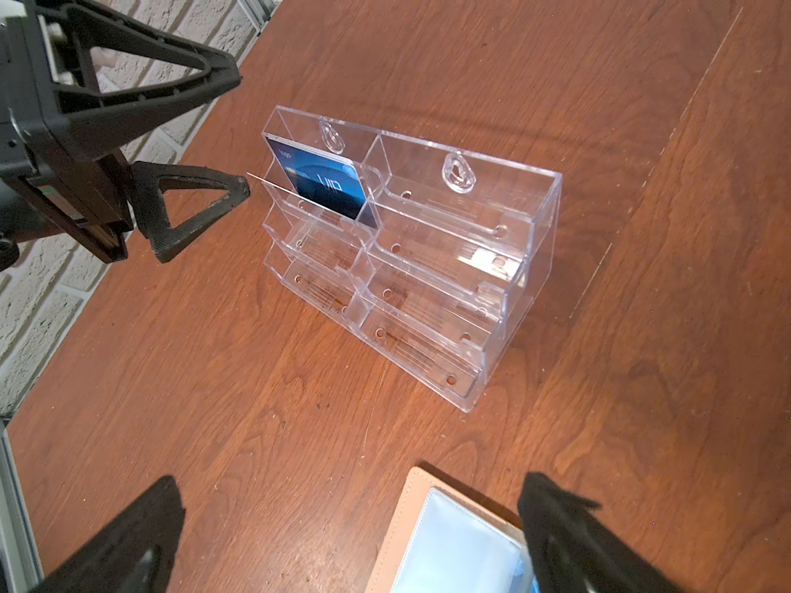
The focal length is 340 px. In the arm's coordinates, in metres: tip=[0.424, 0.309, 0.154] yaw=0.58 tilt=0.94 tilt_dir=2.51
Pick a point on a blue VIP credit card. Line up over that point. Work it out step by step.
Blue VIP credit card: pixel (320, 172)
Going straight down, the gripper lands at: (452, 472)
Gap right in the picture ≈ -0.054 m
Gap up in the picture ≈ 0.170 m
Picture right, in the arm's axes = (cos(yaw), sin(yaw)) = (cos(0.58), sin(0.58)) = (0.836, 0.548)
Picture up, in the arm's axes = (-sin(yaw), cos(yaw)) = (-0.548, 0.836)
Move = gap right × picture right + gap up × picture up = -0.054 × (0.836, 0.548) + 0.170 × (-0.548, 0.836) = (-0.138, 0.113) m
New position = tip + move = (0.424, 0.309) + (-0.138, 0.113) = (0.286, 0.422) m
Distance to move = √((-0.138)² + 0.113²) = 0.178 m
Lined up before moving (within 0.02 m)? 0.178 ≥ 0.02, so no
